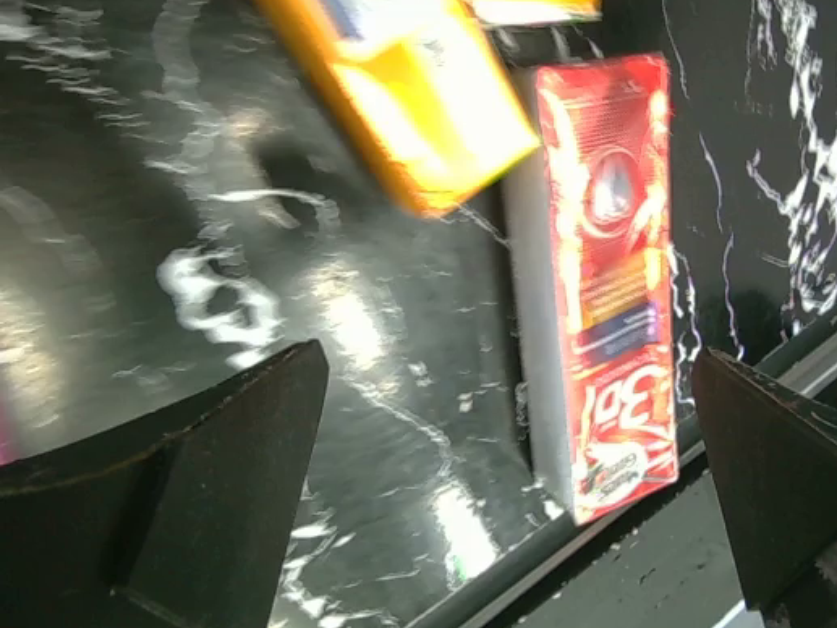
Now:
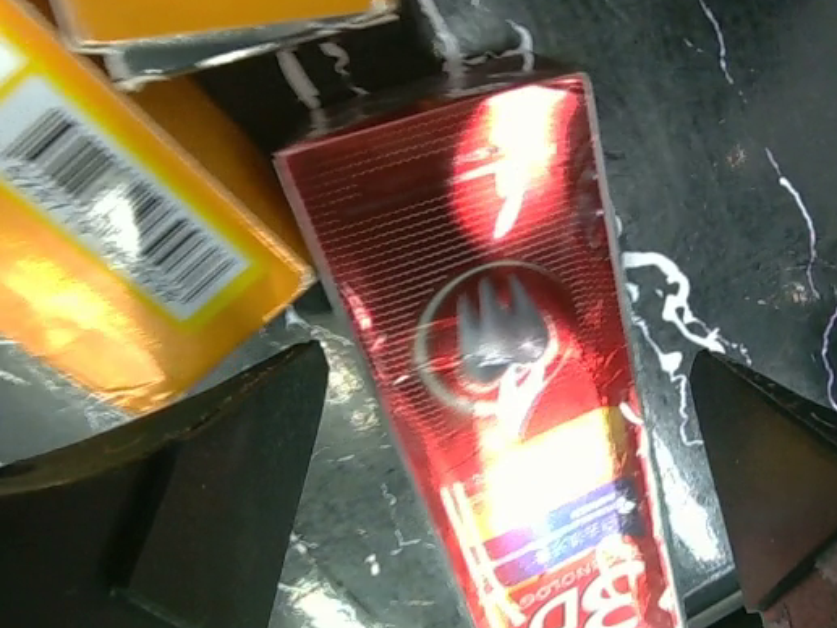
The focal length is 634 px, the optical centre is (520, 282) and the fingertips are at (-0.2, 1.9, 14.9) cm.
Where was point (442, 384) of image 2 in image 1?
[585, 211]
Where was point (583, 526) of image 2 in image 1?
[631, 331]
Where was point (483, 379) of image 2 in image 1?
[603, 215]
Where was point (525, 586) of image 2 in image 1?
[597, 371]
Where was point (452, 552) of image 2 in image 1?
[565, 336]
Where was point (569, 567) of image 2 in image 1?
[620, 361]
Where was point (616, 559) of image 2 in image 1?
[643, 361]
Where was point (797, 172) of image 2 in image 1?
[713, 149]
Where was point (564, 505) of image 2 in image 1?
[624, 313]
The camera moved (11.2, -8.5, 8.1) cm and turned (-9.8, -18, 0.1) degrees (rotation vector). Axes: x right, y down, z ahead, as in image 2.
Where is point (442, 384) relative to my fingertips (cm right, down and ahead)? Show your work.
Match in image 1: (585, 211)
Lens distortion: small
With the camera's turn undone = (585, 211) rotated by (9.8, 18, -0.1) degrees = (807, 85)
Shift in x = 807 - 442 = 365 px
Pixels from centre = 807 - 520 = 287 px
Depth = (focal length × move right - pixels from centre × move ahead) / shift = (634 × 11.2 - 287 × 8.1) / 365 = (7100.8 - 2324.7) / 365 = 4776.1 / 365 = 13.1 cm
Right of the camera = (x - centre x) × depth / focal length = (442 - 520) × 13.1 / 634 = -1.6 cm
Down from the camera = (y - centre y) × depth / focal length = (384 - 282) × 13.1 / 634 = 2.1 cm
Offset = (right, down, depth) - fingertips = (-1.6, 2.1, 13.1) - (-0.2, 1.9, 14.9) = (-1.4, 0.2, -1.8) cm
Between the fingers? maybe
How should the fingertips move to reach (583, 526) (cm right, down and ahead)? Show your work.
Match in image 1: (631, 331)
Lens distortion: small
With the camera's turn undone = (631, 331) rotated by (9.8, 18, -0.1) degrees = (857, 220)
Shift in y = 220 - 526 = -306 px
Pixels from centre = 220 - 282 = -62 px
Depth = (focal length × move down - pixels from centre × move ahead) / shift = (634 × (-8.5) - (-62) × 8.1) / (-306) = (-5389 - (-502.2)) / (-306) = -4886.8 / (-306) = 16.0 cm
Right of the camera = (x - centre x) × depth / focal length = (583 - 520) × 16.0 / 634 = 1.6 cm
Down from the camera = (y - centre y) × depth / focal length = (526 - 282) × 16.0 / 634 = 6.2 cm
Offset = (right, down, depth) - fingertips = (1.6, 6.2, 16.0) - (-0.2, 1.9, 14.9) = (1.8, 4.3, 1.1) cm
Between the fingers? no
